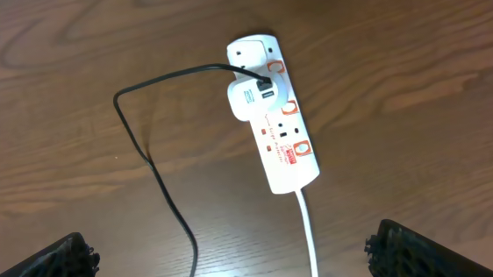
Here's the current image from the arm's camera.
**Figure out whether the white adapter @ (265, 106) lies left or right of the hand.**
right

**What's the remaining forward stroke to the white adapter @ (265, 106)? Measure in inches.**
~9.9in

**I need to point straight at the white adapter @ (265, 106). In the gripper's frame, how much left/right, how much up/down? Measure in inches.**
right 1.9in, then down 1.1in

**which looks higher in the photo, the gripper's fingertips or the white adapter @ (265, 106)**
the white adapter @ (265, 106)

